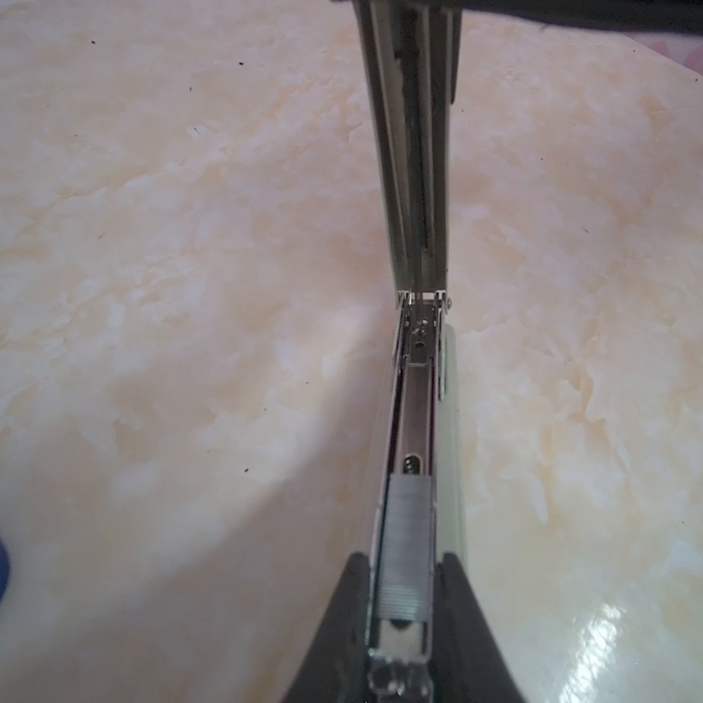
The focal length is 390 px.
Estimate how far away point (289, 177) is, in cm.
25.5
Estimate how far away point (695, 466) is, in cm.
19.1
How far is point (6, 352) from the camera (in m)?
0.174
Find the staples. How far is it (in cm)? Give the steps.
Location: (405, 548)
Edges: (380, 547), (433, 549)
Span in pixels = √((433 - 380)² + (549 - 547)²) = 53 px
Real span ≈ 1.1 cm
Depth = focal length × real span / span in pixels = 390 × 1.1 / 53 = 8.1 cm
